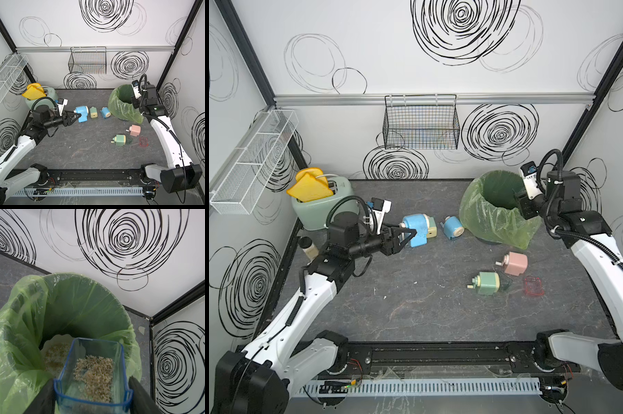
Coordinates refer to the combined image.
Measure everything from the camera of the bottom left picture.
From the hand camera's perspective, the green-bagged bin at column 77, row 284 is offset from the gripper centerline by 0.027 m up.
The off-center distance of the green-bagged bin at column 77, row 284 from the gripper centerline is 0.031 m to the left.
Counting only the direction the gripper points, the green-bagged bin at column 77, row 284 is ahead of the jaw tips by 0.183 m.
